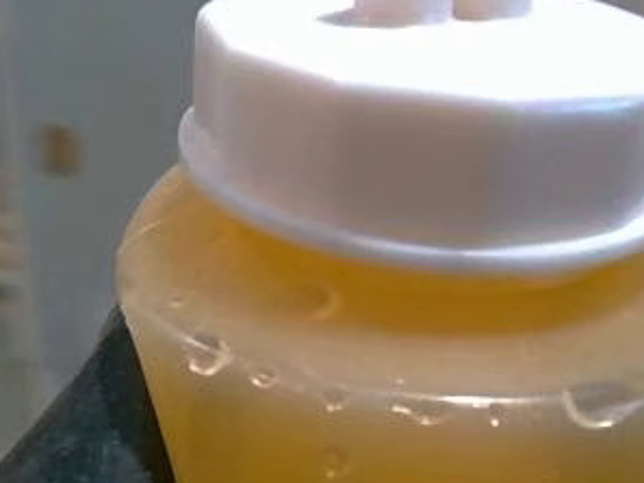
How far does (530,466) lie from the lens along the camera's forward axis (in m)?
0.055

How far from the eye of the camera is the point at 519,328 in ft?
0.193

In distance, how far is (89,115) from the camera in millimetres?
227

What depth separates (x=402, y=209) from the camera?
0.057m

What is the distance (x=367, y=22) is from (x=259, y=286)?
0.020 meters

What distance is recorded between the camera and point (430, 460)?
55mm

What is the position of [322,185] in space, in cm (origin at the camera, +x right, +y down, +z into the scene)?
(0.0, -0.4, 5.8)

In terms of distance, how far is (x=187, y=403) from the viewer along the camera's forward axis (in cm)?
6.0

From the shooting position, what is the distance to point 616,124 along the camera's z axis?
0.056m

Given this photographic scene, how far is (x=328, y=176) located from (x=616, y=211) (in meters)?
0.020

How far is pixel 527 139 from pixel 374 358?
17mm

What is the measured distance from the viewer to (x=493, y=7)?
0.064m

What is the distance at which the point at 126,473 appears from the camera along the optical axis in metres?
0.059

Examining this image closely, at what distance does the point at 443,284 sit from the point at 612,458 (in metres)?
0.016

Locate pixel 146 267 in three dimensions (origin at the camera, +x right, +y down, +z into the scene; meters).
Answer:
(-0.013, 0.002, 0.065)

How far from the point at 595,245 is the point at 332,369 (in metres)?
0.020

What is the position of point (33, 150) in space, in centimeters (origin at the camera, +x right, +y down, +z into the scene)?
(-7.4, -2.3, 22.5)
